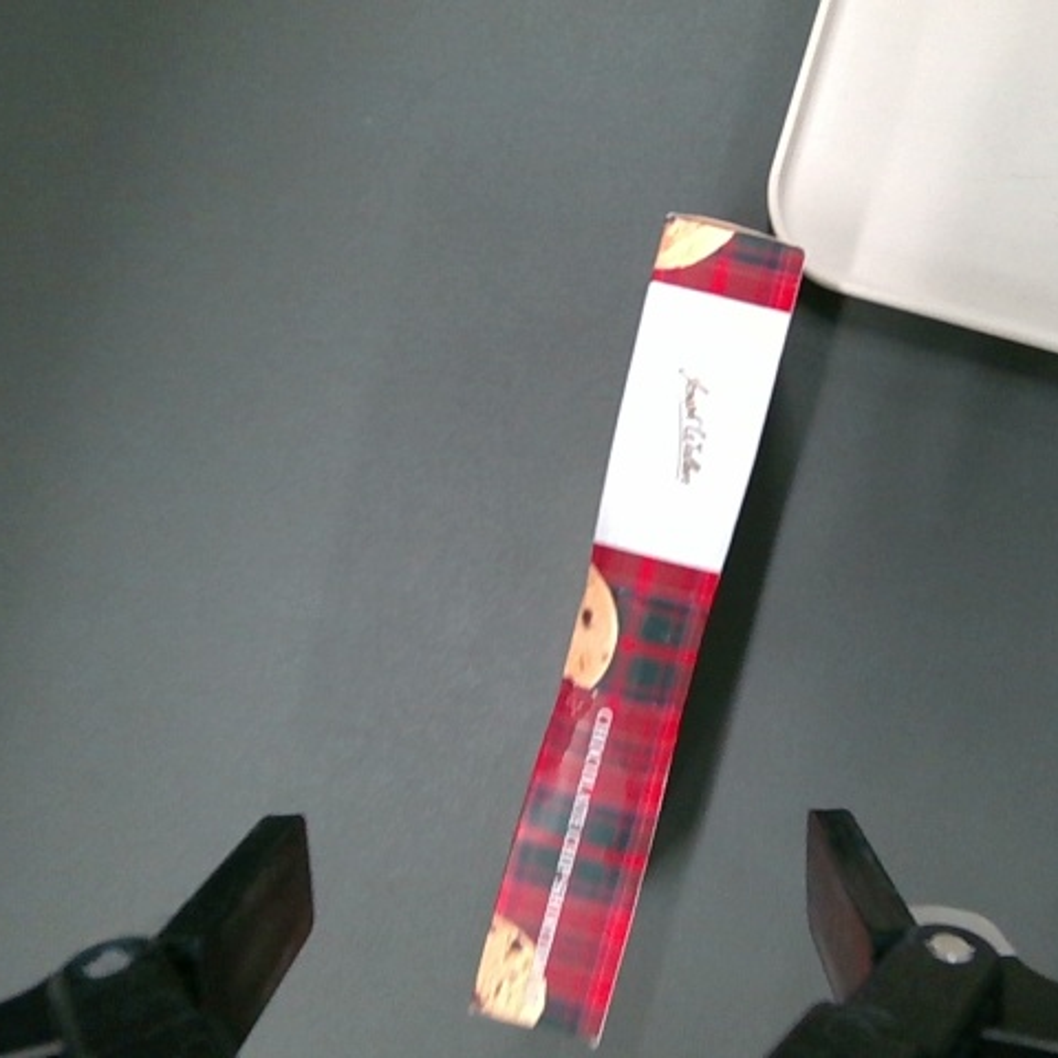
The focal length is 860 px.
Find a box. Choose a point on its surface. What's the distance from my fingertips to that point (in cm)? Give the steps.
Where the fingertips would meet: pixel (551, 814), depth: about 16.3 cm
Box: pixel (646, 620), depth: about 23.3 cm
Forward = object depth - fingertip depth = 23.3 - 16.3 = 7.0 cm
Right of the fingertips: about 2.1 cm
Down from the fingertips: about -3.1 cm
Total distance = sqrt(forward^2 + right^2 + down^2) = sqrt(7.0^2 + 2.1^2 + (-3.1)^2) = 7.9 cm
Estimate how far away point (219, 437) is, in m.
0.33
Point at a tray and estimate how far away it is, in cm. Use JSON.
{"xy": [1050, 177], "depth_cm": 29.5}
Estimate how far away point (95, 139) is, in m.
0.33
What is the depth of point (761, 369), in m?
0.23
